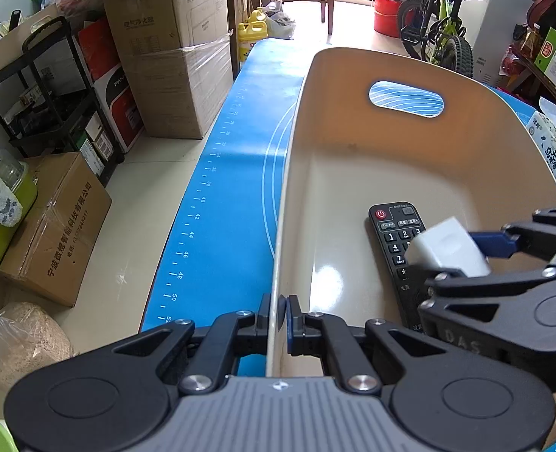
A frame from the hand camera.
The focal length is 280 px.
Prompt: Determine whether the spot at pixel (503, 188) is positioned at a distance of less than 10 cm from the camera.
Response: no

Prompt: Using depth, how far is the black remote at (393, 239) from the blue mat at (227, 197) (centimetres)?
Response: ~15.6 cm

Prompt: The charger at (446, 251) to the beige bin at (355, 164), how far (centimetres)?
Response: ~15.7 cm

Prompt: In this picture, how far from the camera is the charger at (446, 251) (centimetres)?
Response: ~15.3 cm

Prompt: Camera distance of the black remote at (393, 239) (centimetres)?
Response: ~21.8 cm

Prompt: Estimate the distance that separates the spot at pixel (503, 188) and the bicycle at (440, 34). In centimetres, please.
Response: ~84.3 cm

